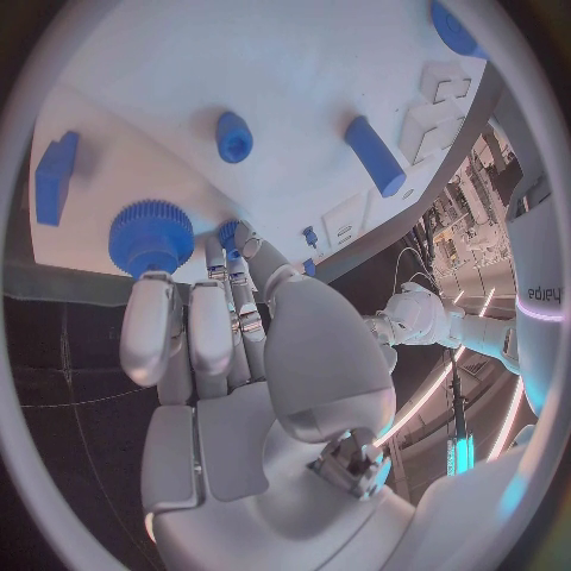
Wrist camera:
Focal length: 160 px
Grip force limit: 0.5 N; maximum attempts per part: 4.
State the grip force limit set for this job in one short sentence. The grip force limit is 0.5 N.
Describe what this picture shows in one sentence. A grey robotic hand reaches toward a white surface holding several blue parts, including toothed gears and a cylinder, with another robot arm visible to the right.
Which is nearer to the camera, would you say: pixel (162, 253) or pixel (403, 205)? Pixel (162, 253), it seems.
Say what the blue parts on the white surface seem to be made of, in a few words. Blue plastic, by the look of it.
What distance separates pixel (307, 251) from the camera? Roughly 25.5 cm from the viewpoint.
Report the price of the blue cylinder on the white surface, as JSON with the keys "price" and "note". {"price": null, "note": "The price can't be told from the photo."}
